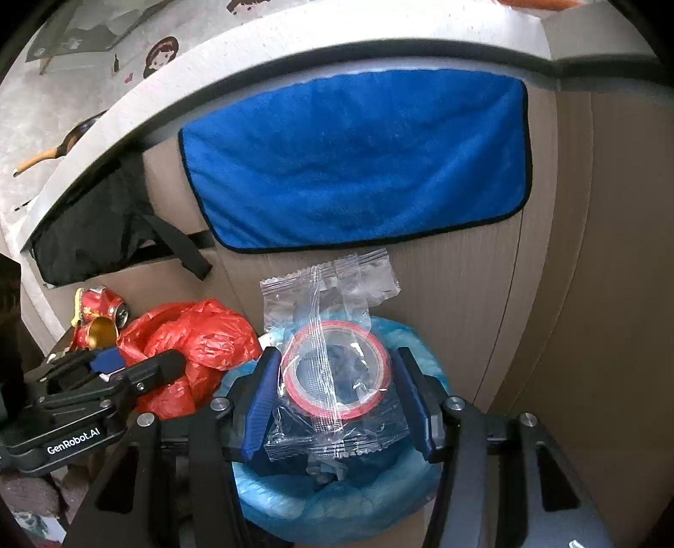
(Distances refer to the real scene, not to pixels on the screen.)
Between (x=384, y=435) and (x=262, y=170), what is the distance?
237 millimetres

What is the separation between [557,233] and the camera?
0.221 meters

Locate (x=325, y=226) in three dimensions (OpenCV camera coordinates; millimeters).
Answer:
(-12, -46, 256)

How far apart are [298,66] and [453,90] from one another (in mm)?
144

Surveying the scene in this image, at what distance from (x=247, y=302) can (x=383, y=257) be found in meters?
0.251

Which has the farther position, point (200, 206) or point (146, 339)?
point (200, 206)

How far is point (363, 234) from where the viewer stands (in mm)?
256

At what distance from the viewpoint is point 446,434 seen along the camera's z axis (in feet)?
0.201

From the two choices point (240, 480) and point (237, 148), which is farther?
point (237, 148)

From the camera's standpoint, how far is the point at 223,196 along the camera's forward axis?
248 millimetres

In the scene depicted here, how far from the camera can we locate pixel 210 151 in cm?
22.7

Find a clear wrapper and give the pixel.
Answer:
(334, 363)

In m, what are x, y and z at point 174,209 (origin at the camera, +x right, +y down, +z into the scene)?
(-0.204, -0.083, 0.277)

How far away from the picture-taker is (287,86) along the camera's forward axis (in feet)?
0.631

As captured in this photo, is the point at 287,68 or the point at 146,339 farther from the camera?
the point at 287,68

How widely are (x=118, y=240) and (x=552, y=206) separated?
0.598 metres

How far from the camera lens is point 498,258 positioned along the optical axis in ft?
0.865

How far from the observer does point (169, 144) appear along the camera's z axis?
0.233 metres
